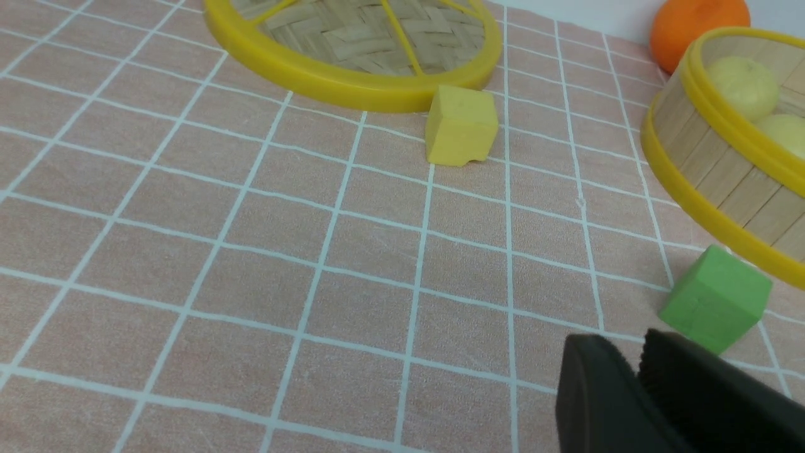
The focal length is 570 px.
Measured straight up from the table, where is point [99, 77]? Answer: It's 0 millimeters up.
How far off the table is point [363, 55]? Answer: Its height is 21 millimeters.
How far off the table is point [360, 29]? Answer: It's 26 millimeters up.
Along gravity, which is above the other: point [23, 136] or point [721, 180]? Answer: It's point [721, 180].
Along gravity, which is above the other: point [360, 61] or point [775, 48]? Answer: Point [775, 48] is higher.
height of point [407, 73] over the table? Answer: Its height is 19 millimeters.
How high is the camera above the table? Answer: It's 210 millimeters up.
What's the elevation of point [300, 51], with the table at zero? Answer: Its height is 18 millimeters.
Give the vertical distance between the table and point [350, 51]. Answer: Its height is 21 millimeters.
